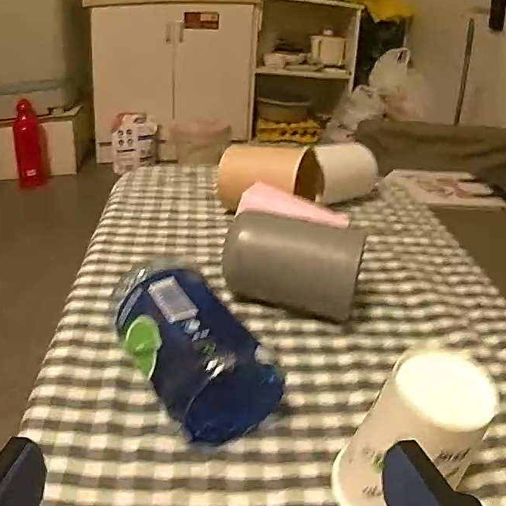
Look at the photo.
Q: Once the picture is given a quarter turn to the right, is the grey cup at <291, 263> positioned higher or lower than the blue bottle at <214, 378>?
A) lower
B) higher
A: A) lower
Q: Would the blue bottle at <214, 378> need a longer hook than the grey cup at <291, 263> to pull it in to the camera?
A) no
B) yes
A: A) no
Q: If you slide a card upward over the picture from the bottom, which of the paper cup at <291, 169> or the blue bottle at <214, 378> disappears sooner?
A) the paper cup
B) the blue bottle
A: B) the blue bottle
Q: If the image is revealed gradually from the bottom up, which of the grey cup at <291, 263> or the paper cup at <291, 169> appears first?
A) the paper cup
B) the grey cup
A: B) the grey cup
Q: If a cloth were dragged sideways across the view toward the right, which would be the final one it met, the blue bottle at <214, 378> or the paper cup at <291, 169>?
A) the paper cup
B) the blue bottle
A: A) the paper cup
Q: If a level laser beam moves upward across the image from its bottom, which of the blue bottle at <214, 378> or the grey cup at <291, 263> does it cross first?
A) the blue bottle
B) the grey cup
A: A) the blue bottle
